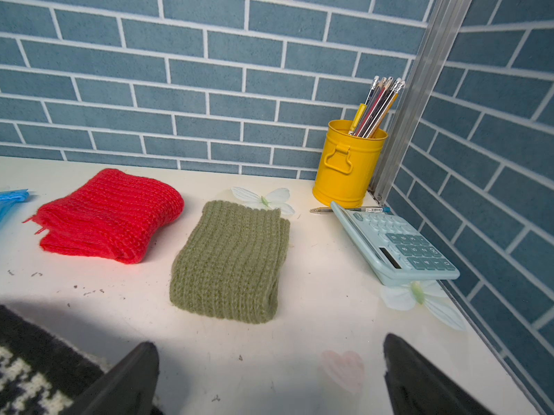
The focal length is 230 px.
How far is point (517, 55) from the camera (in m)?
0.281
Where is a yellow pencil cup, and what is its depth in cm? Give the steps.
Pixel: (349, 156)
Edge pixels: (321, 158), (373, 172)
Apparent size = √((373 - 321)² + (172 - 158)²) = 54 px
Real size ≈ 8.6 cm
Depth = focal length · real size / apparent size = 230 · 8.6 / 54 = 36.6 cm
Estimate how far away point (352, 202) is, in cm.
40.4
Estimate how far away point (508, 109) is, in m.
0.286
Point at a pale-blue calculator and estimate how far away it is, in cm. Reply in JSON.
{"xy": [403, 258], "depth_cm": 29.1}
